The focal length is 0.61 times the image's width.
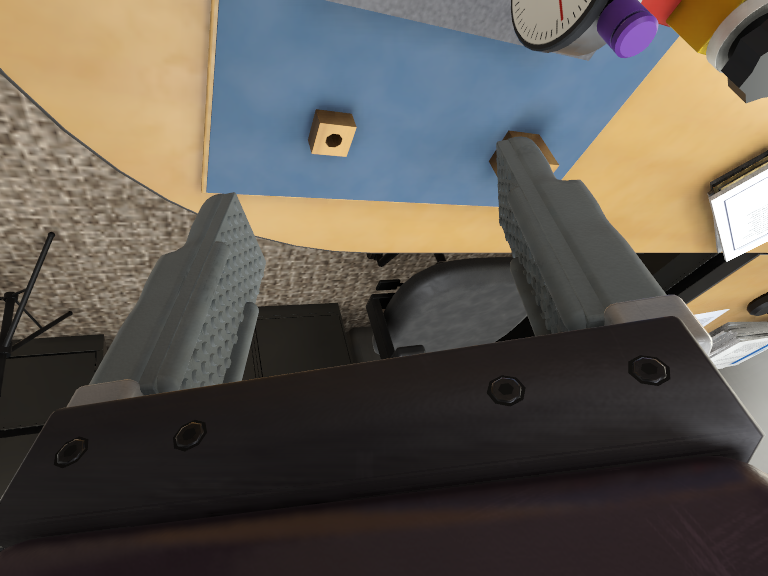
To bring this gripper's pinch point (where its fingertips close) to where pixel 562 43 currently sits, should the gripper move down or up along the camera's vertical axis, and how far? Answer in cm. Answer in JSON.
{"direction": "up", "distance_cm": 6.8}

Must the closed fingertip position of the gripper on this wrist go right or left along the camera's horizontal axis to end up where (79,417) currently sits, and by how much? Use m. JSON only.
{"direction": "left", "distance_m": 0.042}

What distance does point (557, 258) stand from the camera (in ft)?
0.311

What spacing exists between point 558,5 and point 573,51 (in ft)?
0.064

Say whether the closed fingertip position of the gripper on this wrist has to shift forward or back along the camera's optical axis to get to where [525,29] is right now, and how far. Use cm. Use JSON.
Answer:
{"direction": "forward", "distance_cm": 4.8}

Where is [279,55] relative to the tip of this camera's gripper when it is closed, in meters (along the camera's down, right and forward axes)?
(-0.143, -0.072, 0.195)

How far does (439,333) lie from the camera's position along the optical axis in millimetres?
1342

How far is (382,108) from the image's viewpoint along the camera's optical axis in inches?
16.13

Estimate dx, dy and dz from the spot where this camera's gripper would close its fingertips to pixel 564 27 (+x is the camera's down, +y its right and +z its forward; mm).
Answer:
(-72, 72, 29)

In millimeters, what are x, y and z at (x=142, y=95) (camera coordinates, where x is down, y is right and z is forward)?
(-143, -179, 354)

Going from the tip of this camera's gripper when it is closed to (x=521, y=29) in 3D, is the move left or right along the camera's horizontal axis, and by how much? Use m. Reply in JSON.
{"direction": "right", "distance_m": 0.062}

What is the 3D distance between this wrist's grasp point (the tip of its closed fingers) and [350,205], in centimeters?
37.1

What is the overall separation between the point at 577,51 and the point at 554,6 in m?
0.020

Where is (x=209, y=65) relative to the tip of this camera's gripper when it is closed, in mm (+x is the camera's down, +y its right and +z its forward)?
(-133, -121, 190)

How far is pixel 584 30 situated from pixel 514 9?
0.042 m

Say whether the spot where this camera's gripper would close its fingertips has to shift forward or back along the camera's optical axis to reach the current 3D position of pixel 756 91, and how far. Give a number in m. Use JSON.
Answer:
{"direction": "forward", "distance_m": 0.079}

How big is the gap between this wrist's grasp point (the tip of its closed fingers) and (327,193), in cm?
33.8

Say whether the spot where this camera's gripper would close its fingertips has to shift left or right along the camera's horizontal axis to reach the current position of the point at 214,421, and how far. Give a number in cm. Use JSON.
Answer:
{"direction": "left", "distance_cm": 2.0}

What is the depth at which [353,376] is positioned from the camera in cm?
6.8

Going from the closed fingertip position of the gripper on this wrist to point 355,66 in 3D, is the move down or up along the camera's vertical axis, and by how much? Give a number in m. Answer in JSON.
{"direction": "up", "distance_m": 0.146}
